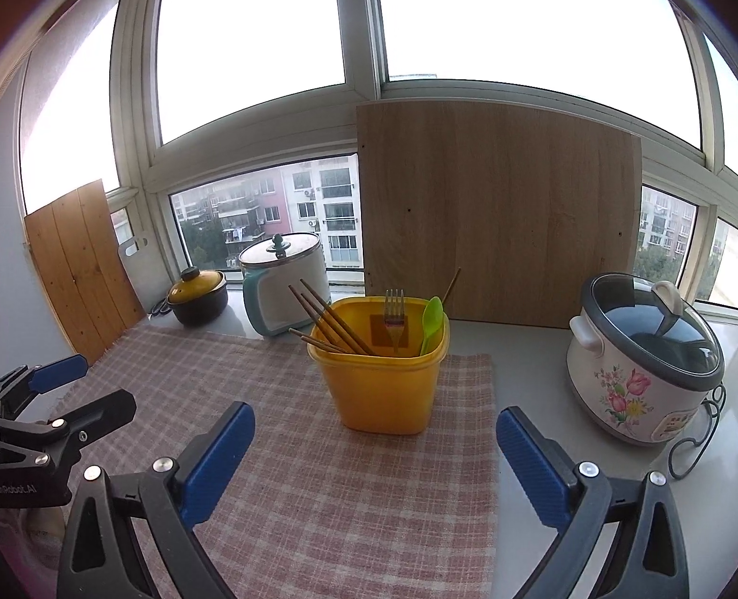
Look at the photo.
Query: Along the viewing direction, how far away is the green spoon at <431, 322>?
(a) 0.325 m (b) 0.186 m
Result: (a)
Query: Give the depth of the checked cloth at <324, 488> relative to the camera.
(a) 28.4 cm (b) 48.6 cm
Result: (a)
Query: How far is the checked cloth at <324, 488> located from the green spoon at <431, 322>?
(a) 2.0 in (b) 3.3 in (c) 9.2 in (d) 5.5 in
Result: (c)
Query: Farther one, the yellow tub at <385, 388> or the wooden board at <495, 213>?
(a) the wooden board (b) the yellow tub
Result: (a)
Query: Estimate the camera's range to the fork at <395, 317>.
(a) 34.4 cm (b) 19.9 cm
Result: (a)
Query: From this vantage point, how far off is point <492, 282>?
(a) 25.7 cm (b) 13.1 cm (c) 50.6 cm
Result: (c)
